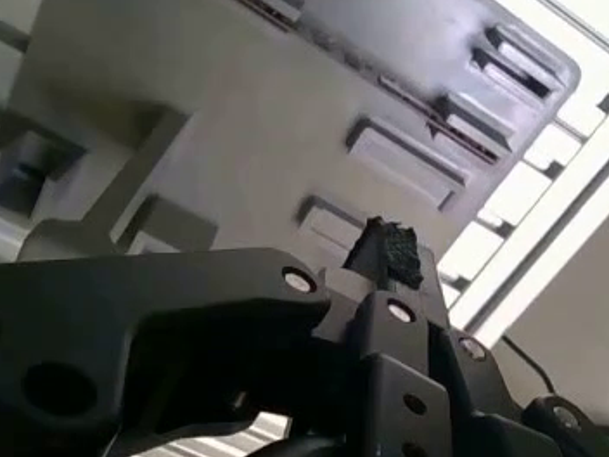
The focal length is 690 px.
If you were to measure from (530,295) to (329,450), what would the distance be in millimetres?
310

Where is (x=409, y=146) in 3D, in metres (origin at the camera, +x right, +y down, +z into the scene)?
(0.050, -0.038, 0.325)

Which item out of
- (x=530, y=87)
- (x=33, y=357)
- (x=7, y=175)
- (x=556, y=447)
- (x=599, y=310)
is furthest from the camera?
(x=599, y=310)

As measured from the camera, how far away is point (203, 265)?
10.3 cm

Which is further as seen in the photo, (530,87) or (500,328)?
(500,328)

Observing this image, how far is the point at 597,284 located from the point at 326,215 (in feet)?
3.524

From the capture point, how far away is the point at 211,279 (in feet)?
0.328

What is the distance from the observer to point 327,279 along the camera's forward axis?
12.8 centimetres

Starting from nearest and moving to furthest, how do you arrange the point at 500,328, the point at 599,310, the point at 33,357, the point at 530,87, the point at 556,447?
the point at 33,357 < the point at 556,447 < the point at 530,87 < the point at 500,328 < the point at 599,310

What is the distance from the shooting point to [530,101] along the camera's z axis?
0.311 m

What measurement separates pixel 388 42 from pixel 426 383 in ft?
0.768

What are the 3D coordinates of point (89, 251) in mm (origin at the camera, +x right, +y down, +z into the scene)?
(-64, 7, 212)

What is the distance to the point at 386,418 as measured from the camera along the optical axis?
0.277 ft

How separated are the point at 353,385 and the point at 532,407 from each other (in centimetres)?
3.5

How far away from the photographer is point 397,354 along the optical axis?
10.4 cm

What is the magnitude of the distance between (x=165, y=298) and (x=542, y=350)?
136.0 centimetres

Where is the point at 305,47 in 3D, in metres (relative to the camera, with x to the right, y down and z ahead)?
(0.001, -0.079, 0.311)

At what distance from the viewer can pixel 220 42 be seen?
1.029 feet

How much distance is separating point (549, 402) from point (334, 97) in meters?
0.228

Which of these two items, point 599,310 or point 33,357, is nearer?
point 33,357

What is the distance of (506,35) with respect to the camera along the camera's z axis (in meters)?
0.295

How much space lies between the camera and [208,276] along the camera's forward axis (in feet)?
0.330

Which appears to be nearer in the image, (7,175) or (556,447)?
(556,447)
